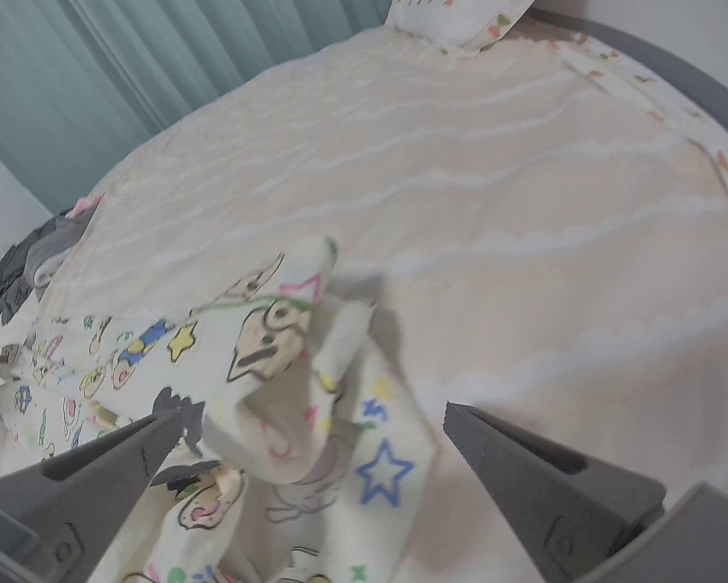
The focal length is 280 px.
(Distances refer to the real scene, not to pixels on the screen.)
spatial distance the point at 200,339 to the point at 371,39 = 955 millimetres
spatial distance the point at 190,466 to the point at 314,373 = 62 millimetres
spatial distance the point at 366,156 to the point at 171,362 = 234 millimetres
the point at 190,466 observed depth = 84 millimetres
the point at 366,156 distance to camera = 251 millimetres
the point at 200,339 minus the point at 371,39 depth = -545 millimetres
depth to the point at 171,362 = 123 millimetres
